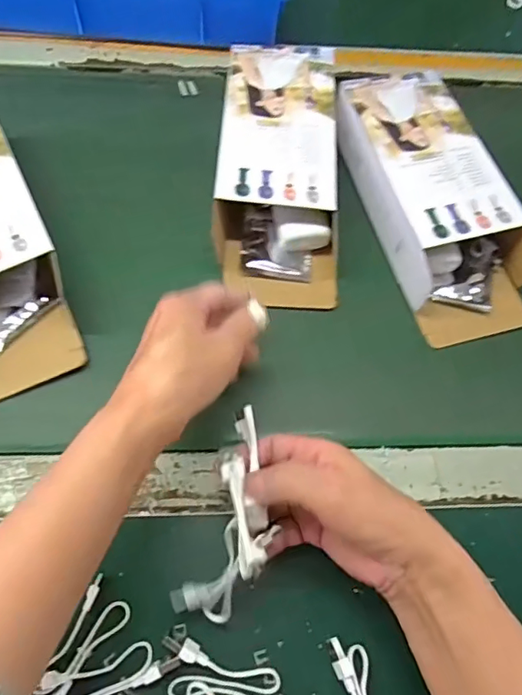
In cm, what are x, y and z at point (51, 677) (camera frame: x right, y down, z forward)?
(-11.9, 18.9, 30.1)

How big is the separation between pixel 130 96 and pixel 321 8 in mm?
256

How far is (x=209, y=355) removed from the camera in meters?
0.294

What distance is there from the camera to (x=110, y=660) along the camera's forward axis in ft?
1.031

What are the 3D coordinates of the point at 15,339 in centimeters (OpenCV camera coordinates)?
(-18.8, -0.6, 40.3)

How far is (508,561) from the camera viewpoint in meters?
0.359

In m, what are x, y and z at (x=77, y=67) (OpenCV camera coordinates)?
(-0.187, -0.285, 0.536)

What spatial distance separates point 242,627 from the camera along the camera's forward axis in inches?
12.98

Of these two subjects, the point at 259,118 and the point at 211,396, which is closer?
the point at 211,396

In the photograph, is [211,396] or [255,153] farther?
[255,153]

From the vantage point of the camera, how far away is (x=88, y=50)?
1.803 feet

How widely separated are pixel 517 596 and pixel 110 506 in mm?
276

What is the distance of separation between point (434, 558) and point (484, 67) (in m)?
0.534

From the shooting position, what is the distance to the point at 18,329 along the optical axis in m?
0.405

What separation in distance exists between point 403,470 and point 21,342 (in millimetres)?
303

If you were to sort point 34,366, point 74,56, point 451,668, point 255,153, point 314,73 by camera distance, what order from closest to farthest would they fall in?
point 451,668, point 34,366, point 255,153, point 314,73, point 74,56

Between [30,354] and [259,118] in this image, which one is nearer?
[30,354]

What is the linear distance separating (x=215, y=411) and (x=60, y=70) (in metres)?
0.387

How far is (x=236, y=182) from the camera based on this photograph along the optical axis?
42.7cm

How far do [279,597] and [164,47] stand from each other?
54.1cm

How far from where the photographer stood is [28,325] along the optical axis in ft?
1.333

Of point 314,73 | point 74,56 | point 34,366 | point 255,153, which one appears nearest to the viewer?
point 34,366

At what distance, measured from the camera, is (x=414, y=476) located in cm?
38.4
